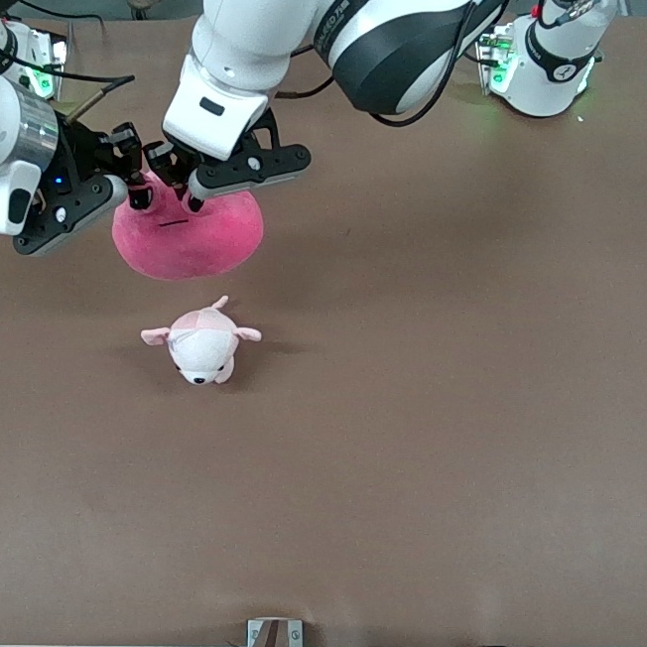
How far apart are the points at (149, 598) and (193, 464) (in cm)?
20.7
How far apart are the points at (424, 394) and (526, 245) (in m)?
0.346
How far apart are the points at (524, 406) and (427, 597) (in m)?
0.345
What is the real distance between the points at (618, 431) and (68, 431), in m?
0.898
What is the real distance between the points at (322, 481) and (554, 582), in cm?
37.4
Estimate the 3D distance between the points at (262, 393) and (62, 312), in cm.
38.3
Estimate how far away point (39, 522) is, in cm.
102.7
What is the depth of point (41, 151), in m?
0.560
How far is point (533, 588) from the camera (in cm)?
98.1
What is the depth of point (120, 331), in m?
1.139
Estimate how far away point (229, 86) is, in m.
0.551
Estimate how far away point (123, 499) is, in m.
1.041
